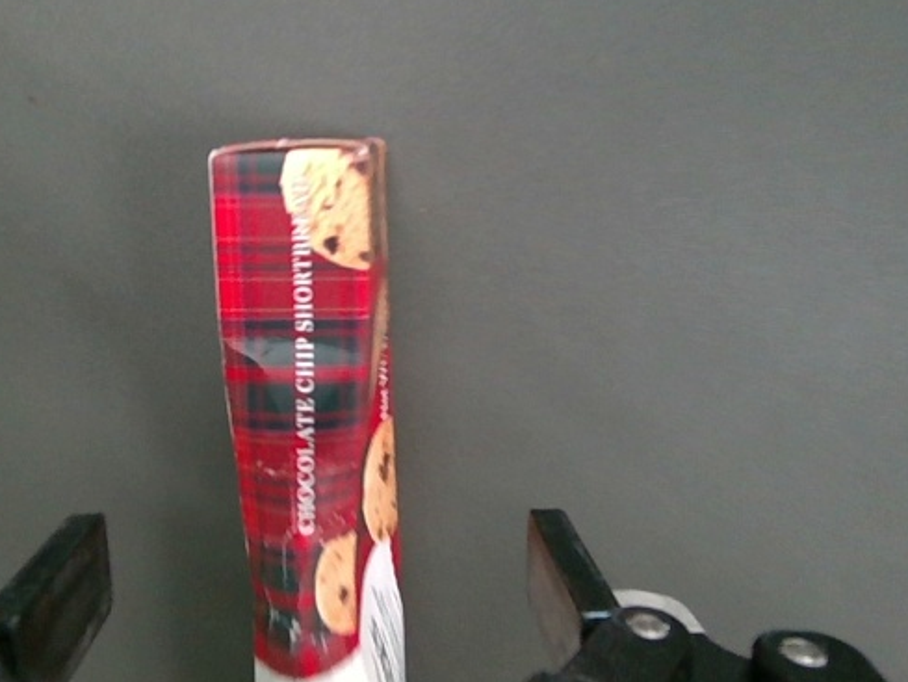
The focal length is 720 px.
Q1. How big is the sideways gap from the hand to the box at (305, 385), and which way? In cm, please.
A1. left by 0.3 centimeters

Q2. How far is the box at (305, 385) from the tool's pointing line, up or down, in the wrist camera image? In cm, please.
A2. up by 2.1 centimeters

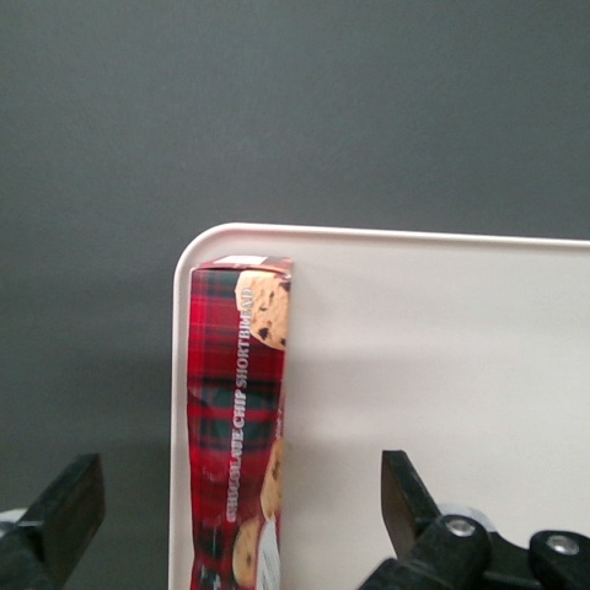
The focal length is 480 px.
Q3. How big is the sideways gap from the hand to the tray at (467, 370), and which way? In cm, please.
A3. right by 11.5 centimeters

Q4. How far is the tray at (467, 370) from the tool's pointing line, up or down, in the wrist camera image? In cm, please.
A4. up by 0.1 centimeters

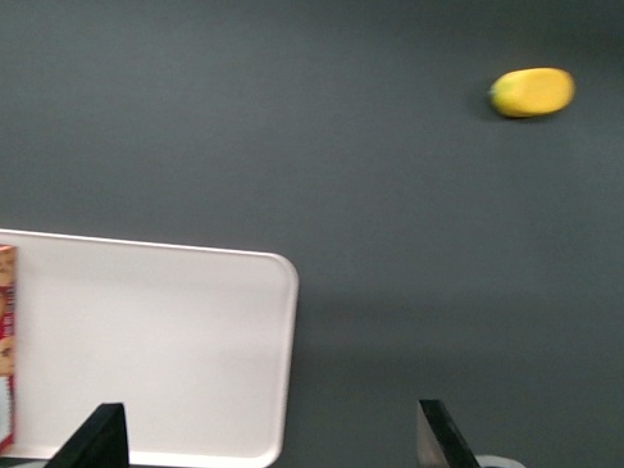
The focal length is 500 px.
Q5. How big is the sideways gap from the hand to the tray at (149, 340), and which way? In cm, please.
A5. left by 15.9 centimeters

